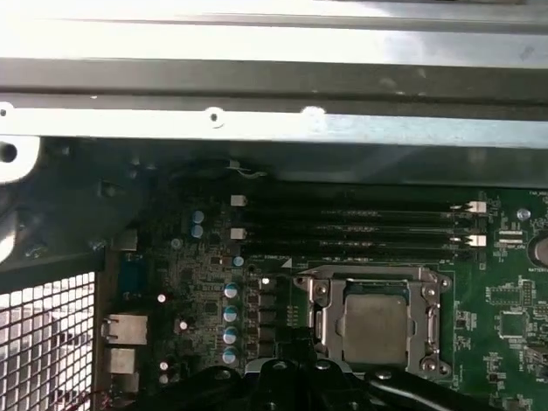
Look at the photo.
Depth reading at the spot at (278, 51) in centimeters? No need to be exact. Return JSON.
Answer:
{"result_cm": 26}
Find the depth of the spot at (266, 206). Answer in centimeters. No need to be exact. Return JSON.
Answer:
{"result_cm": 23}
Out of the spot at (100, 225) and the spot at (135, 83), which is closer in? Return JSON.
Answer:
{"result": "spot at (135, 83)"}
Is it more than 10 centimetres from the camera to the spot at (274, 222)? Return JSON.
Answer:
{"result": true}
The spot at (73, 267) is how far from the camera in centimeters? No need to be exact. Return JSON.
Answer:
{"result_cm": 17}
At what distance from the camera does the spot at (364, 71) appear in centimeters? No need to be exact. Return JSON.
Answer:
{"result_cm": 8}
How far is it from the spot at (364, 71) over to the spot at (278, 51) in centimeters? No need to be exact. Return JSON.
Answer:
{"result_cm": 20}
